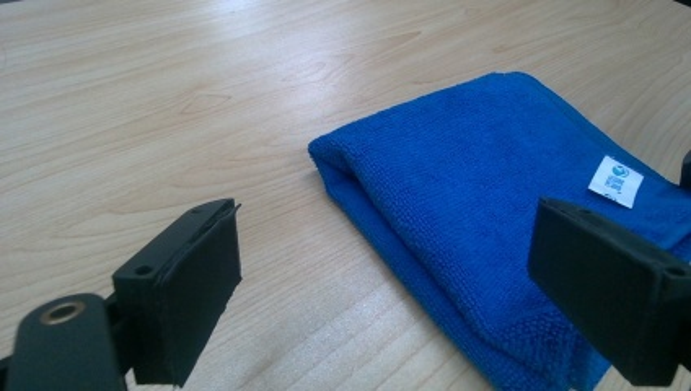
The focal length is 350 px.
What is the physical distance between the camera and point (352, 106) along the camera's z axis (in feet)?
0.75

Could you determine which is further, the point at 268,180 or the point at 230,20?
the point at 230,20

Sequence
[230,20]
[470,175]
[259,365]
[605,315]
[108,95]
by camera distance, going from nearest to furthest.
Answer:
[605,315] < [259,365] < [470,175] < [108,95] < [230,20]

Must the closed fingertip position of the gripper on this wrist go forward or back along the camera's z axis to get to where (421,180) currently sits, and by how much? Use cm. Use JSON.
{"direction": "forward", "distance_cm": 4.9}

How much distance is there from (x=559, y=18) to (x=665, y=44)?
0.311 feet

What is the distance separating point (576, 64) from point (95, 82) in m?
0.36

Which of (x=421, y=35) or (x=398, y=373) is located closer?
(x=398, y=373)

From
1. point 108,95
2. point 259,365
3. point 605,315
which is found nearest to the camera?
point 605,315

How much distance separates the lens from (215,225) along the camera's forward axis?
0.09 meters

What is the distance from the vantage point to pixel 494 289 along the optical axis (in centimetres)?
13.6

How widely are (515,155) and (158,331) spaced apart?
0.602ft

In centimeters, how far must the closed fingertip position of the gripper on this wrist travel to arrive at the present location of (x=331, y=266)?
5.6

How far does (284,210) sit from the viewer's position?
17.5 centimetres

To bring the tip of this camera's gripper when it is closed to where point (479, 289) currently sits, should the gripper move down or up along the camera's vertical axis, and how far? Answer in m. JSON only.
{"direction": "down", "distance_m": 0.029}

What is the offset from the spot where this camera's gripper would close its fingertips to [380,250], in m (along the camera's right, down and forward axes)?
(0.006, 0.019, 0.048)

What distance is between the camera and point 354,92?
0.24 meters

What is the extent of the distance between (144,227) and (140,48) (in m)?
0.15

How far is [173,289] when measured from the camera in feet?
0.22

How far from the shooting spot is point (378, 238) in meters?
0.16

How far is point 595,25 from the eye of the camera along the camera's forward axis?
1.100 ft

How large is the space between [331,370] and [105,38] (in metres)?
0.27

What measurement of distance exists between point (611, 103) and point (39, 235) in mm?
358

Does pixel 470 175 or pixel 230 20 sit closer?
pixel 470 175

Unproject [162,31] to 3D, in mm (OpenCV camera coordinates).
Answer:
(-137, -122, 263)

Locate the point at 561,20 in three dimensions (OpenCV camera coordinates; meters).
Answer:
(0.208, -0.167, 0.335)

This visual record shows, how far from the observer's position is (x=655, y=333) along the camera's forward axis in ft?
0.20

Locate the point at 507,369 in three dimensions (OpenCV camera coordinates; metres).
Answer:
(0.059, 0.063, 0.126)
